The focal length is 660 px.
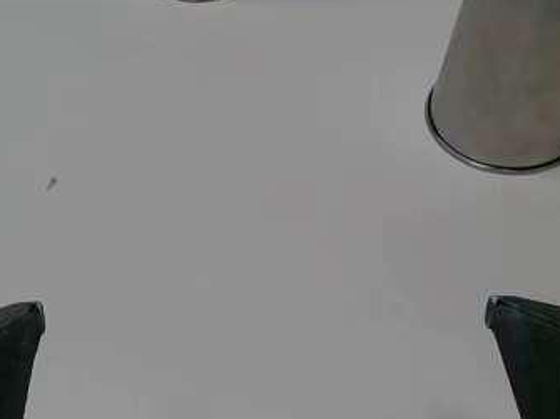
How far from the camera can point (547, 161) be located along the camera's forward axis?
0.855ft

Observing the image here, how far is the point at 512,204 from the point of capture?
250 millimetres

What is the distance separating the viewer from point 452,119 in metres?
0.264

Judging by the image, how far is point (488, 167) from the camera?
10.28 inches

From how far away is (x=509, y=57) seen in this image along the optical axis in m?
0.234

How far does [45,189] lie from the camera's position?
259 millimetres

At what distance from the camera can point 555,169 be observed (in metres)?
0.260
